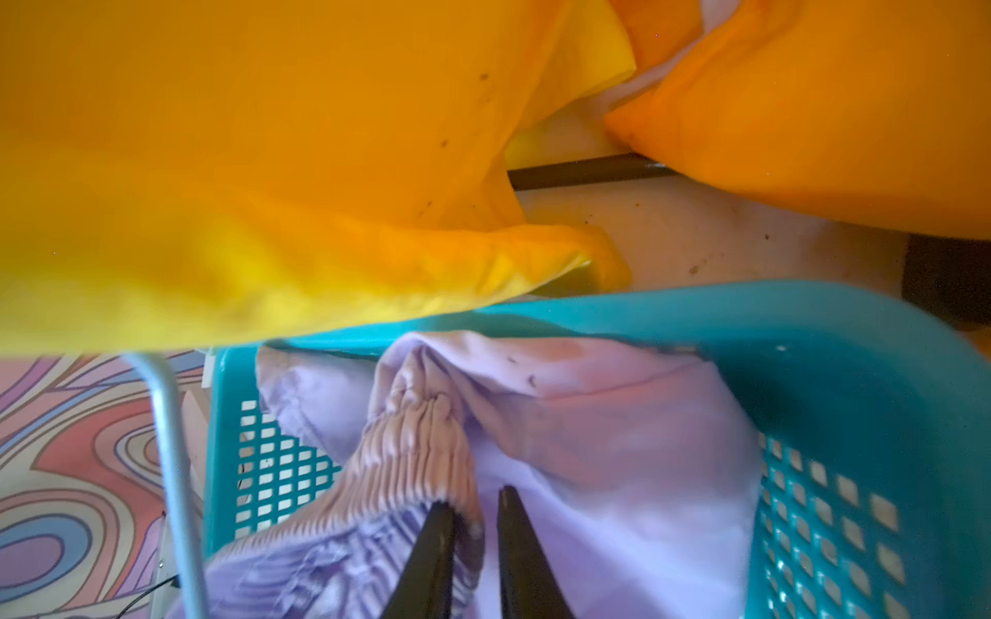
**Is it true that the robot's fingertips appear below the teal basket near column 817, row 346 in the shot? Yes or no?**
Yes

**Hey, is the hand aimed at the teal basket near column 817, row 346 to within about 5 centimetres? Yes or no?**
No

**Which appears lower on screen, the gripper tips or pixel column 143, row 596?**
Pixel column 143, row 596

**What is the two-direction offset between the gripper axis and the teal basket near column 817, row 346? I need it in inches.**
Right: 3.3 inches and up: 1.6 inches

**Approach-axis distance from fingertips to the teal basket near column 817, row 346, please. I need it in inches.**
0.4 inches

